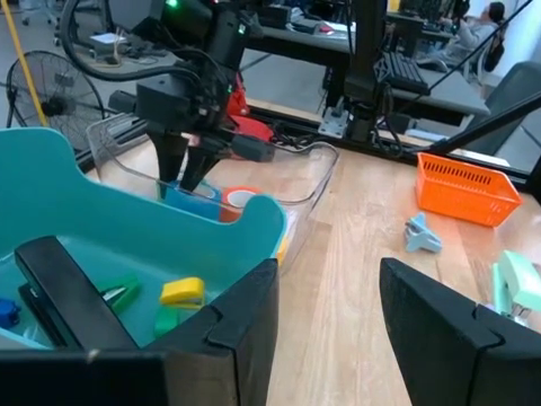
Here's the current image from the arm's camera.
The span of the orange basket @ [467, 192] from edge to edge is 149 mm.
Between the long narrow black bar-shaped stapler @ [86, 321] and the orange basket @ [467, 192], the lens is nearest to the long narrow black bar-shaped stapler.
